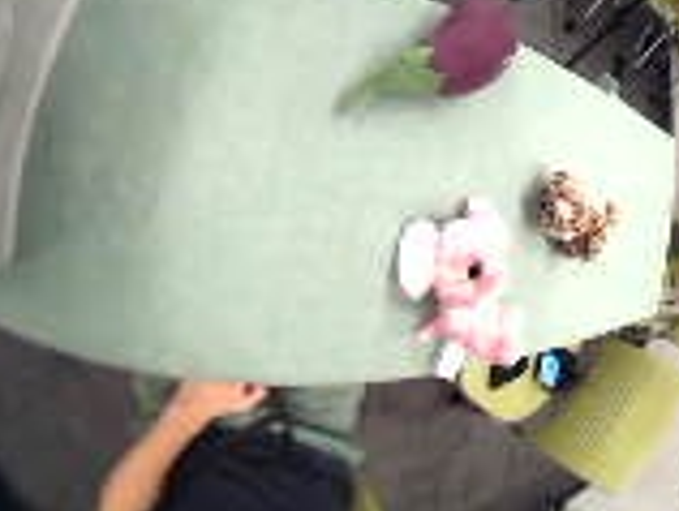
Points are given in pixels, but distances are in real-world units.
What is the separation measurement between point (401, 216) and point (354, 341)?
0.450ft

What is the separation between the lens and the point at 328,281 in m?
0.315

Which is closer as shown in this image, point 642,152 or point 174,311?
point 174,311

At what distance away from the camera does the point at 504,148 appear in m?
0.346

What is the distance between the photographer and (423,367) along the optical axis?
37.3cm

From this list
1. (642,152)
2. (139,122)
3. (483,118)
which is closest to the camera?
(139,122)

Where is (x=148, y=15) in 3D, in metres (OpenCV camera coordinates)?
(-0.179, -0.192, 0.213)

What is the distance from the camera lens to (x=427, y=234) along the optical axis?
31.8 centimetres

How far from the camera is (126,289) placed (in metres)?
0.260

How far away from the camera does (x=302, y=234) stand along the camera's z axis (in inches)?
11.73

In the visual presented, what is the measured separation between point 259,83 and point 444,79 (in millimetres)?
171

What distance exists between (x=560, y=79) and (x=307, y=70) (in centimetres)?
37.4

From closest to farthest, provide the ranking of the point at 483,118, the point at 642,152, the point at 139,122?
the point at 139,122 → the point at 483,118 → the point at 642,152

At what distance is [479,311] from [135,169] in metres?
0.346

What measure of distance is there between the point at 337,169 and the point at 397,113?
8.5cm

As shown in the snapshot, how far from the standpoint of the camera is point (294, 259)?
301 millimetres

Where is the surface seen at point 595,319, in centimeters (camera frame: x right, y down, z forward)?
(46.8, 14.5, 49.4)

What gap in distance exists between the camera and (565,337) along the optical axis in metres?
0.469

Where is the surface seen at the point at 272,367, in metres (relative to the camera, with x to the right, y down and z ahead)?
(-0.066, 0.108, 0.315)

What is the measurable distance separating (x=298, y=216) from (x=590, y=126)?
1.563 ft

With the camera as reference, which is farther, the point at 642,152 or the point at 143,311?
the point at 642,152

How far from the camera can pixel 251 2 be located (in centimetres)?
23.5

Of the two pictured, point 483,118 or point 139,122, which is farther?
point 483,118
